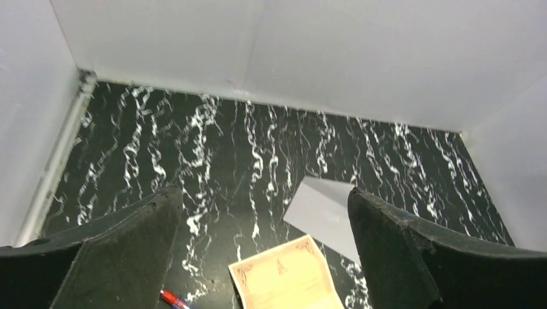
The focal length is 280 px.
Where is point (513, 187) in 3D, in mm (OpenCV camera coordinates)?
(709, 86, 795)

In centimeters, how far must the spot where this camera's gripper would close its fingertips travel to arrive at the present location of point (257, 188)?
48.3

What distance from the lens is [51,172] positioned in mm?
532

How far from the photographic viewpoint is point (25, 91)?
482mm

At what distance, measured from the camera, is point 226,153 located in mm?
656

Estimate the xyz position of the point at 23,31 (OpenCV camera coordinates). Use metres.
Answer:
(-0.412, -0.211, 0.464)

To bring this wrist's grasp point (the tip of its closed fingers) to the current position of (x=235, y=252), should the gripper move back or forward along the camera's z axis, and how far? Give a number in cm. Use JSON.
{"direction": "forward", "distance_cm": 39.4}

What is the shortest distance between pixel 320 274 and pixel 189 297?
0.258m

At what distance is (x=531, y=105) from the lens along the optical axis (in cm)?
78.0

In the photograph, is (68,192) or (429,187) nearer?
(68,192)

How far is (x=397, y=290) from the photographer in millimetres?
93

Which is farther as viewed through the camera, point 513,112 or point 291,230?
point 513,112

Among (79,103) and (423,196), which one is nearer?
(79,103)

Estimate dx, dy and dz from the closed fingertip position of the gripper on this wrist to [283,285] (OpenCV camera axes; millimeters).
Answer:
(31, 230, 385)

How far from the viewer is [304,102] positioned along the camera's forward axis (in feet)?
2.621

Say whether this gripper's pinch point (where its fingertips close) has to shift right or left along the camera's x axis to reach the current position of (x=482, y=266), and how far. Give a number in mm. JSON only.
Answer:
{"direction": "right", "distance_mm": 46}

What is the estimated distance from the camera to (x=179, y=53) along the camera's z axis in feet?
2.149

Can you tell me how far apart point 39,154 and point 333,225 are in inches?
24.36

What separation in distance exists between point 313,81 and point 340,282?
0.492 meters

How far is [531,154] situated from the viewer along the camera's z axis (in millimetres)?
767

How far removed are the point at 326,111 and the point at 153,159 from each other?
495mm

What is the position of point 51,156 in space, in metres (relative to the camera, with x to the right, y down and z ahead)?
(-0.433, -0.001, 0.550)

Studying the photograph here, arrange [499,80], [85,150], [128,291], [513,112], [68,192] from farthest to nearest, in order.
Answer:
[513,112] > [499,80] > [85,150] > [68,192] > [128,291]

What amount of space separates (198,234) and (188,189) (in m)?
0.097

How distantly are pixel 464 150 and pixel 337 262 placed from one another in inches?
24.90

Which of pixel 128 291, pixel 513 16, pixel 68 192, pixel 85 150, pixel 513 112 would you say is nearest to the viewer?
pixel 128 291

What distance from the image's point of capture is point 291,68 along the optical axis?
0.707 m
